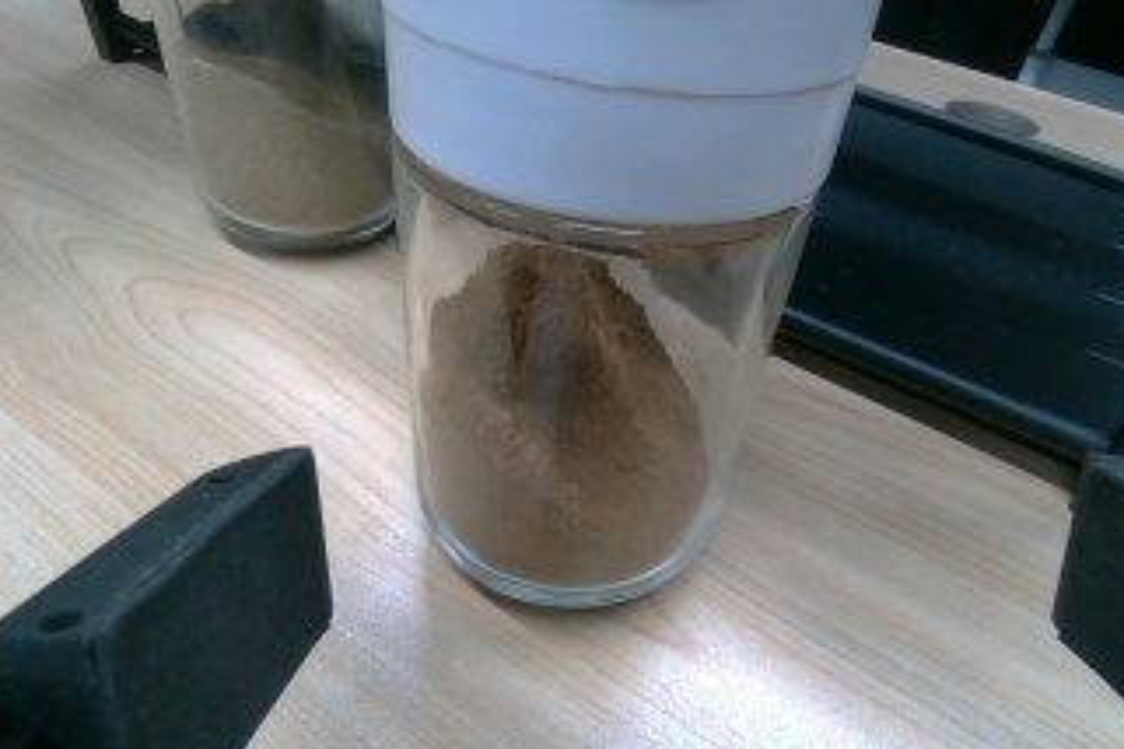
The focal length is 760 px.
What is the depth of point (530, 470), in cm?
11.5
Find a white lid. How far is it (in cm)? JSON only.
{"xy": [646, 113], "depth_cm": 7.6}
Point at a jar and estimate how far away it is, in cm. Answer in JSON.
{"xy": [274, 61], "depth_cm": 18.1}
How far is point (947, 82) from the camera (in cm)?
44.2
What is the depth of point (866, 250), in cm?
24.3
